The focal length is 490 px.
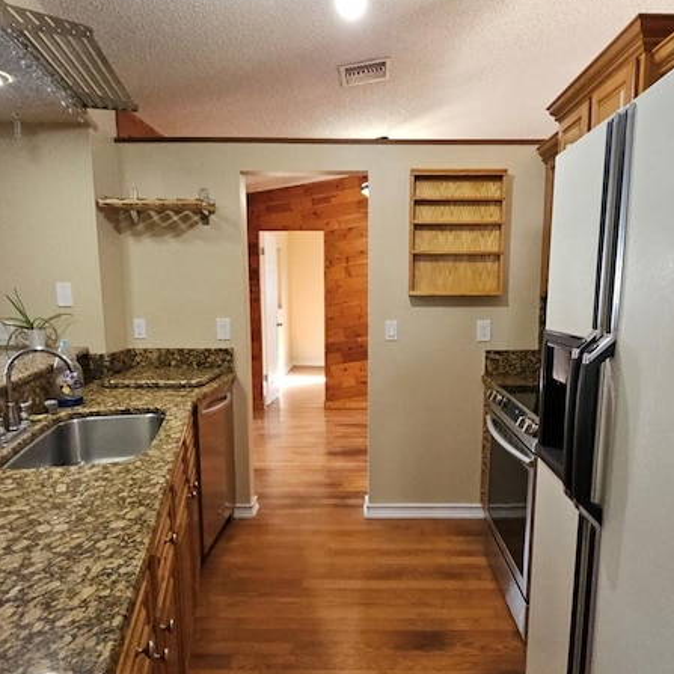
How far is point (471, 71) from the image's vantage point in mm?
2675

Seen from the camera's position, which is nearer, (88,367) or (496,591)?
(496,591)

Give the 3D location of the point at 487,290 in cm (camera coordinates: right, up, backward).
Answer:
(88, 26, -281)

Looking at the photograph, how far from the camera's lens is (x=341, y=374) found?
19.9 feet

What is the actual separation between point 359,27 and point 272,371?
5.15 meters

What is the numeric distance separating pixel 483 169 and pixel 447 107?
0.68m

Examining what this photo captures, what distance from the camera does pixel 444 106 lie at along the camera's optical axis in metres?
3.17

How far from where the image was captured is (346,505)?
320 cm

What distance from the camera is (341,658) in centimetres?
183

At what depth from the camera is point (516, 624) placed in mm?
1923

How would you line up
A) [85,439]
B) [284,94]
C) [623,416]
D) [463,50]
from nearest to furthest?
[623,416], [85,439], [463,50], [284,94]

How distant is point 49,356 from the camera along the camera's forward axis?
2475mm

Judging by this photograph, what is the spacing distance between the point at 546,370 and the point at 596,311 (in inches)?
14.8

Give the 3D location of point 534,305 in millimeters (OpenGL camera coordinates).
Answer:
(1171, 181, -2816)

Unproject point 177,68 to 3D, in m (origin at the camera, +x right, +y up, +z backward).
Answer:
(-0.78, 1.32, -2.65)

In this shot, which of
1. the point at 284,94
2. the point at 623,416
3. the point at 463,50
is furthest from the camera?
the point at 284,94

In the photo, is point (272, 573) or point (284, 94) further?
point (284, 94)

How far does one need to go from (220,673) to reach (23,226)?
2323mm

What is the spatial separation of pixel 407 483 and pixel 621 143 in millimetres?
2442

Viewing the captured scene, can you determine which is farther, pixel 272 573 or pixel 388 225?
pixel 388 225

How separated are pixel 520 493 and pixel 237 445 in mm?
1749

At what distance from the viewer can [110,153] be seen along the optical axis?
288cm

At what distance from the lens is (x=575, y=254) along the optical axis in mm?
1142
